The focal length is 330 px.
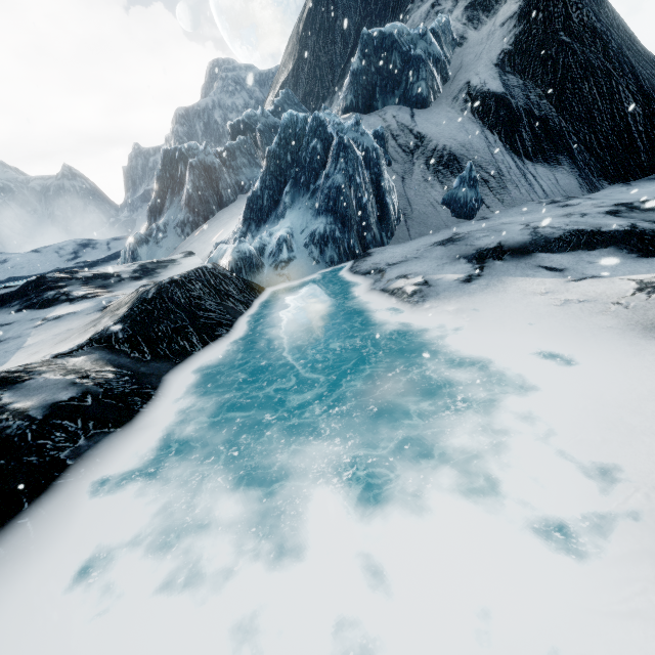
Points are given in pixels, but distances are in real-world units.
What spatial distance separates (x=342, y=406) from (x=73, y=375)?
442cm

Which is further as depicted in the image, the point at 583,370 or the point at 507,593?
the point at 583,370

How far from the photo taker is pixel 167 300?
24.7ft

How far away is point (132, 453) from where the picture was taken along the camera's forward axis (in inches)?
167

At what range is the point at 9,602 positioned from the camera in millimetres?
2777

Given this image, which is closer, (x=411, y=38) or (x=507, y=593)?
(x=507, y=593)

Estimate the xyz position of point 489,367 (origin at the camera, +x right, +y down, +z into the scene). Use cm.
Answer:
(230, 57, 464)

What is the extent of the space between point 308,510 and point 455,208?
44.3ft

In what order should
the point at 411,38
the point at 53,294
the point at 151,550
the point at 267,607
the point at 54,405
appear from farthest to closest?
the point at 411,38
the point at 53,294
the point at 54,405
the point at 151,550
the point at 267,607

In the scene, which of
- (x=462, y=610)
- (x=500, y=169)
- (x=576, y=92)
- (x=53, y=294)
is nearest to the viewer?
(x=462, y=610)

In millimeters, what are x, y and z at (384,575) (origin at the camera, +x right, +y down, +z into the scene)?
(442, 1930, 2547)

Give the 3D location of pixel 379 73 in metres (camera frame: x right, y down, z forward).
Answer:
(2.89, -14.21, 18.30)

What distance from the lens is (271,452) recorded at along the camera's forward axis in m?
4.03

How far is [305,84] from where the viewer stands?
3108 centimetres

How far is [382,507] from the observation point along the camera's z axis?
3088mm

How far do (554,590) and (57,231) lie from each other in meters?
105

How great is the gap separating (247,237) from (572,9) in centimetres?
1935

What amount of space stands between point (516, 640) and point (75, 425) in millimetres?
5214

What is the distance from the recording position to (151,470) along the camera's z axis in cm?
404

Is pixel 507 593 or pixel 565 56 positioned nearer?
pixel 507 593

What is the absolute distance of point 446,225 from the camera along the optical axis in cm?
1331

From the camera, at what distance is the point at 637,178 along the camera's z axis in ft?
46.8

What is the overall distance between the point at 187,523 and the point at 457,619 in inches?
100
